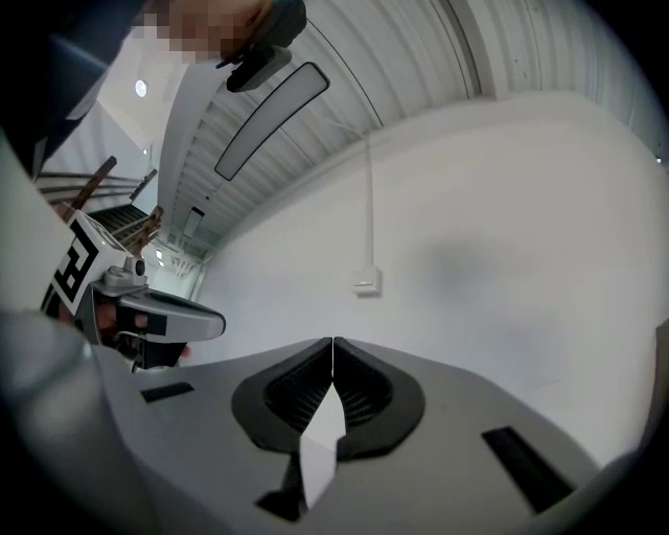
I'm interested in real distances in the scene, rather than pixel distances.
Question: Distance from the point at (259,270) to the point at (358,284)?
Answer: 81.5 cm

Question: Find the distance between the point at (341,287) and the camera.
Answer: 57.5 cm

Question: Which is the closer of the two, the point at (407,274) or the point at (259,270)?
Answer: the point at (407,274)

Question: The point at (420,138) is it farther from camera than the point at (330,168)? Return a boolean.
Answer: false

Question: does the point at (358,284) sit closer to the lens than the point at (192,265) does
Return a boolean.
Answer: true

